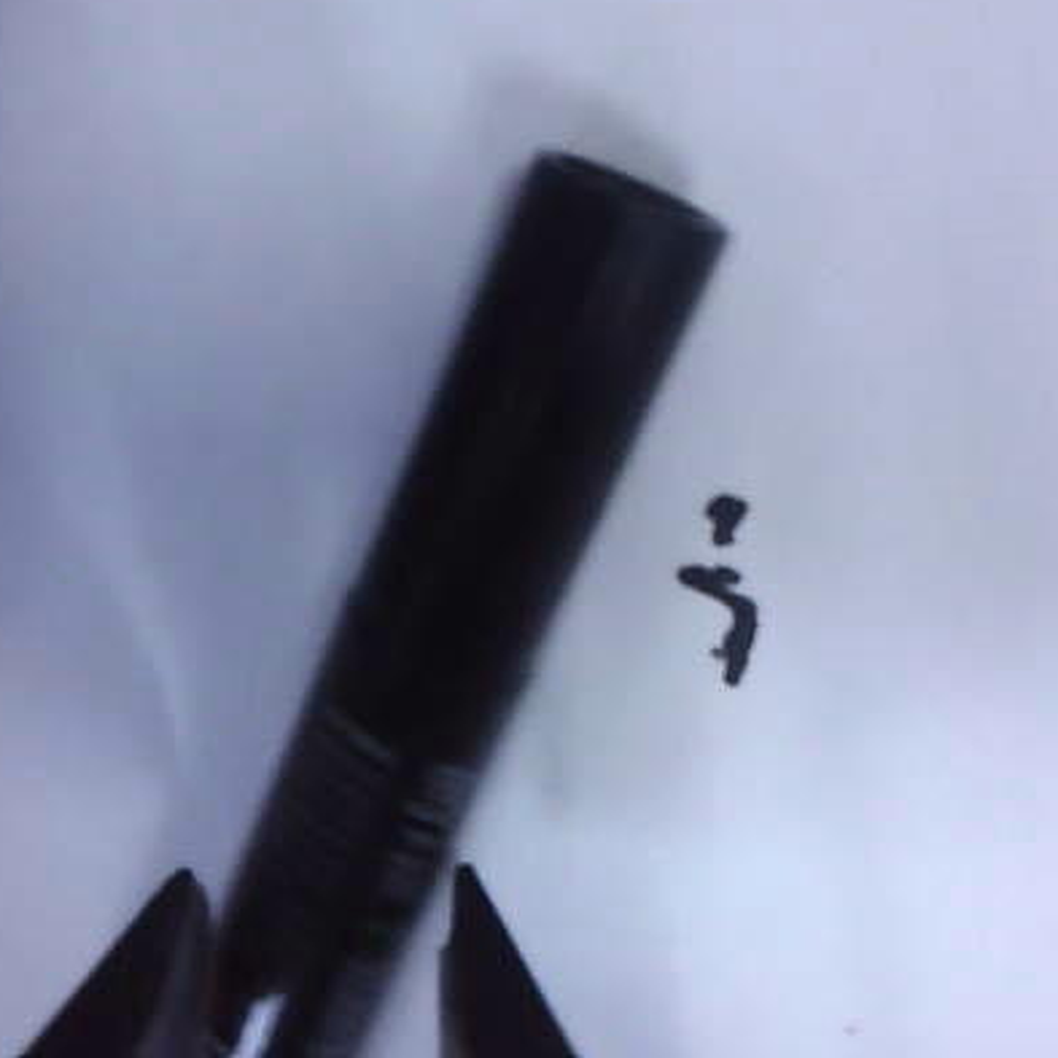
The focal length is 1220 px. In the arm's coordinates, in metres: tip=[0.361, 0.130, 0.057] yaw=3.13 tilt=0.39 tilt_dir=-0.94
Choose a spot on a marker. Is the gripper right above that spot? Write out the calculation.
Marker: at (477, 601)
Where the gripper would land: (365, 831)
Error right in the picture ≈ 0.009 m
Error up in the picture ≈ 0.021 m
Picture right, in the arm's axes = (cos(yaw), sin(yaw)) = (cos(3.13), sin(3.13)) = (-1.000, 0.012)
Picture up, in the arm's axes = (-sin(yaw), cos(yaw)) = (-0.012, -1.000)
Move = error right × picture right + error up × picture up = 0.009 × (-1.000, 0.012) + 0.021 × (-0.012, -1.000) = (-0.009, -0.021) m
New position = tip + move = (0.361, 0.130) + (-0.009, -0.021) = (0.352, 0.109) m
Distance to move = √((-0.009)² + (-0.021)²) = 0.023 m
Lined up (within 0.02 m)? 0.023 ≥ 0.02, so no
